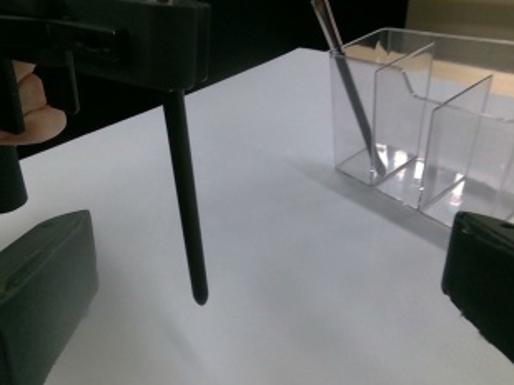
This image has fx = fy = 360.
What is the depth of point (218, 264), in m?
0.256
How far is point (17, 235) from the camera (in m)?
0.331
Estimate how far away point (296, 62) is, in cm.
53.8
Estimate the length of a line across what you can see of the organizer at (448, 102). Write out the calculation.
Real size ≈ 12.1 cm
Edges: (440, 221), (460, 37)
Size in the image = sqrt((460 - 440)^2 + (221 - 37)^2) = 185 px
